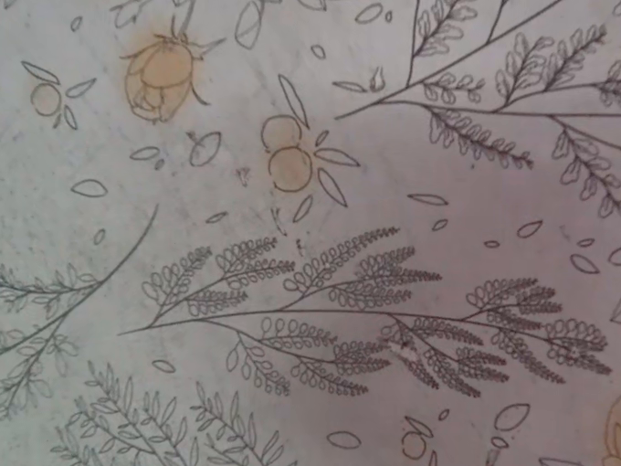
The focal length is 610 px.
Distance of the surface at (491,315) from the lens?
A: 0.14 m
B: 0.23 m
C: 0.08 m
A
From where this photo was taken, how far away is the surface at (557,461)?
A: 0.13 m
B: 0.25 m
A
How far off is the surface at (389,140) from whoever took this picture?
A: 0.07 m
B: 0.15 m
B
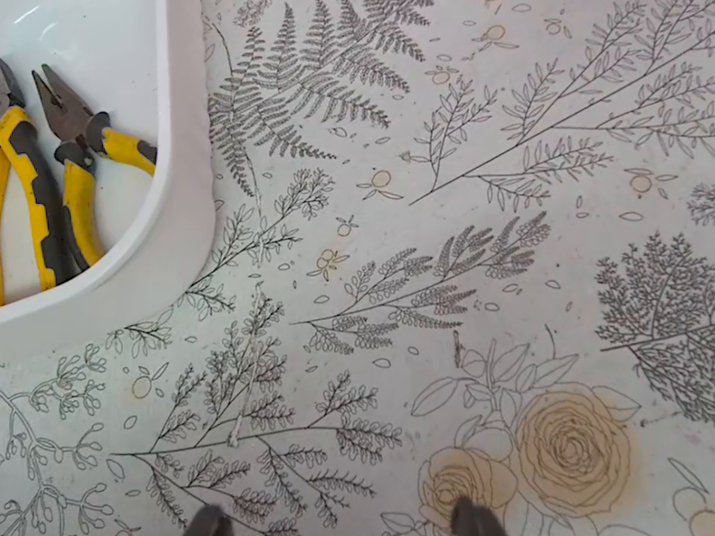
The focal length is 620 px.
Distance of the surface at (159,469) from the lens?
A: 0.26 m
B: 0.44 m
A
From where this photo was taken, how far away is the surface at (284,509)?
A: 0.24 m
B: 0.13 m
A
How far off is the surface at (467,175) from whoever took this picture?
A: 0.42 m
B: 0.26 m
B
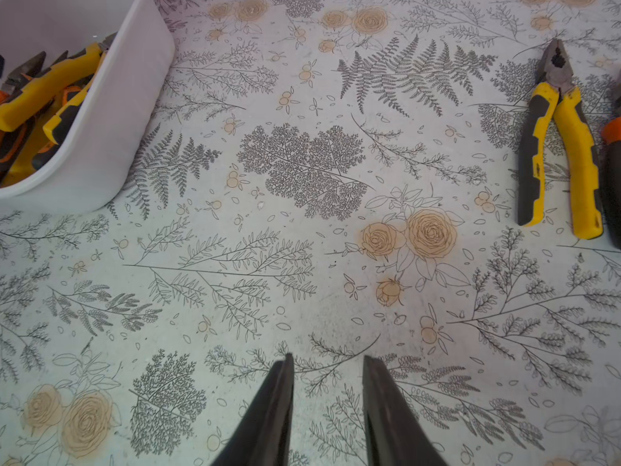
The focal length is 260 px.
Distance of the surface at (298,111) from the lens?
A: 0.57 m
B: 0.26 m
B
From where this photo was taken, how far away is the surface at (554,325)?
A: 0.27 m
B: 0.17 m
B
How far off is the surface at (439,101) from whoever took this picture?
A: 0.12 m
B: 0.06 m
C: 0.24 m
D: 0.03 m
C
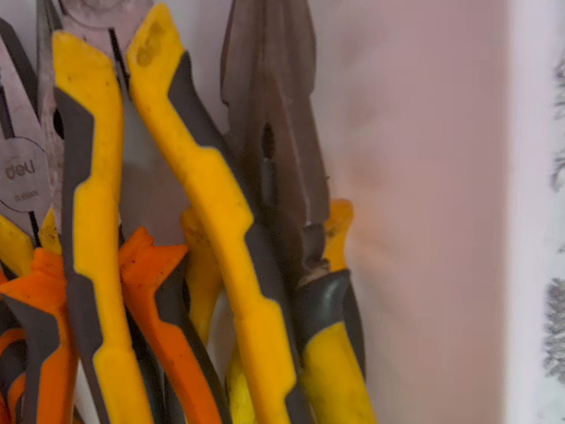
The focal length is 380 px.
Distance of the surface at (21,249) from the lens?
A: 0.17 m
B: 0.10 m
B
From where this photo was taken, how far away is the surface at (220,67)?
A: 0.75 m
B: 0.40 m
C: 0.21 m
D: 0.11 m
D
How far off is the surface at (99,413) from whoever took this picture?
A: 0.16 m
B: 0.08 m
B
